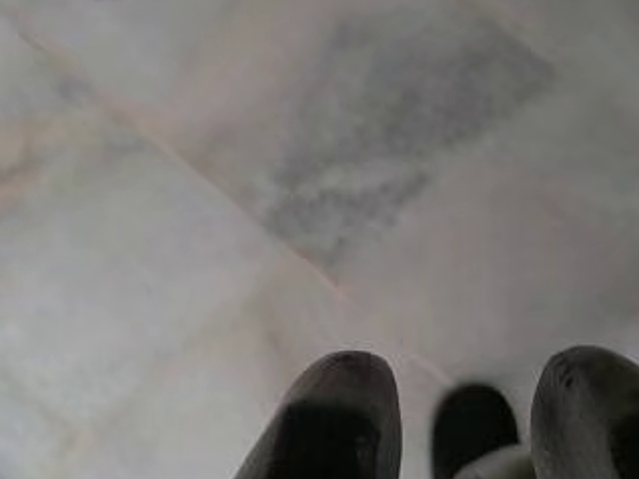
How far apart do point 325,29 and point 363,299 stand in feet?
0.719

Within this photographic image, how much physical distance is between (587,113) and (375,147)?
16.8 centimetres

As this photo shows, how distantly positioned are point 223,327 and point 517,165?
0.264 m

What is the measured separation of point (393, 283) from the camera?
636 millimetres

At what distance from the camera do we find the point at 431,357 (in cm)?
62.2

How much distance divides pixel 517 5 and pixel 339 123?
169 millimetres

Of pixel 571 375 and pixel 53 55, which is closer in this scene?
pixel 571 375

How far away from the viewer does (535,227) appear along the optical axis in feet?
2.047

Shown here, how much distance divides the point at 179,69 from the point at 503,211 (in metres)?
0.285

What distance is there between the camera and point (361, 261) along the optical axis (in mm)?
643

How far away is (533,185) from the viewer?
0.629 metres

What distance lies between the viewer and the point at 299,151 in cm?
66.4

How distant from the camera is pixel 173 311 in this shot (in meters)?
0.662

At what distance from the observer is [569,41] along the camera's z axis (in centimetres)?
64.2

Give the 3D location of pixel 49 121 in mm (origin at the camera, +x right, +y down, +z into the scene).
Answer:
(-217, -94, 702)

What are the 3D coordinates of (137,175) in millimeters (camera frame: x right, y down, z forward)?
(-144, -50, 683)

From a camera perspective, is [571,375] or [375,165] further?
[375,165]

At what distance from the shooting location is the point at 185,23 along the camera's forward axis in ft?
2.280

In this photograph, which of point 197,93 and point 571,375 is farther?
point 197,93

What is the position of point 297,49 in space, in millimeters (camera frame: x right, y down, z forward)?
(-15, -151, 677)

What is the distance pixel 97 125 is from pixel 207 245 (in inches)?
5.31

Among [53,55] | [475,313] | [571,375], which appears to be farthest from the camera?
[53,55]

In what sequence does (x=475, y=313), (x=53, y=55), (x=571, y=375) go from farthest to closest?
(x=53, y=55)
(x=475, y=313)
(x=571, y=375)
